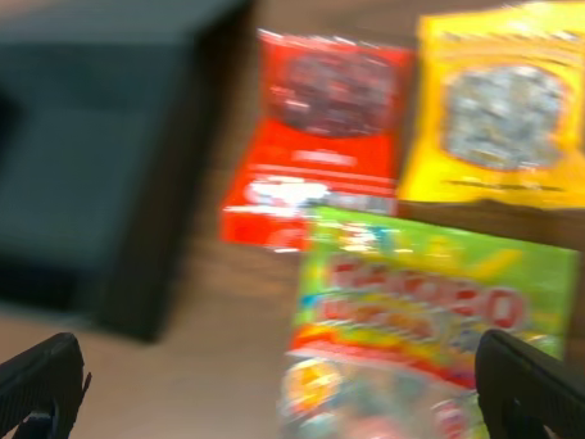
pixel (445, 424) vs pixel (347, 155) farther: pixel (347, 155)
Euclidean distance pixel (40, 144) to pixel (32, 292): 13.0 centimeters
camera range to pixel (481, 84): 26.8 centimeters
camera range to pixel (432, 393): 21.2 centimeters
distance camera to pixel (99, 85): 30.0 centimeters
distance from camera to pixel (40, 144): 33.7 centimeters
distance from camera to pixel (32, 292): 28.2 centimeters
